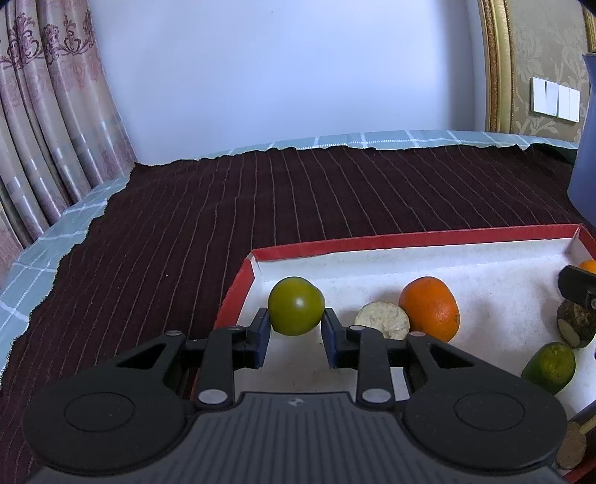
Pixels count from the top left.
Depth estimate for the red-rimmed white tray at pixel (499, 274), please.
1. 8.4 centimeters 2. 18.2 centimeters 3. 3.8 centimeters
2.
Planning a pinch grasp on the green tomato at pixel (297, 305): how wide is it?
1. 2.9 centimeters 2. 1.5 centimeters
1.
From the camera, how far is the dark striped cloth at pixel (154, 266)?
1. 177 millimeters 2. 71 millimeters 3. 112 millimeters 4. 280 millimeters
4.
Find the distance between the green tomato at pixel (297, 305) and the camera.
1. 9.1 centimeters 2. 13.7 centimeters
2.
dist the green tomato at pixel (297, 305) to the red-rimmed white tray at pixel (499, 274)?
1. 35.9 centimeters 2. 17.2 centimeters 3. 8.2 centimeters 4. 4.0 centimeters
2.
